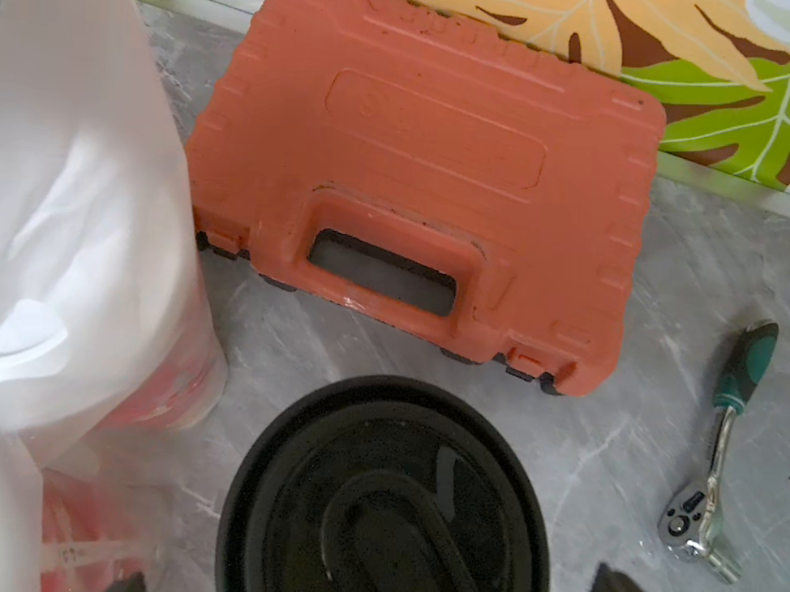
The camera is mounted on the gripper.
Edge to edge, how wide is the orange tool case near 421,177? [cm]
Approx. 26.0cm.
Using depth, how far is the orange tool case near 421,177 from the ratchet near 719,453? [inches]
Approx. 8.9in.
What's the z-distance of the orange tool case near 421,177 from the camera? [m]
Approx. 0.313m.
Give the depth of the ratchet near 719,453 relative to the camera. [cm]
Approx. 31.4cm.
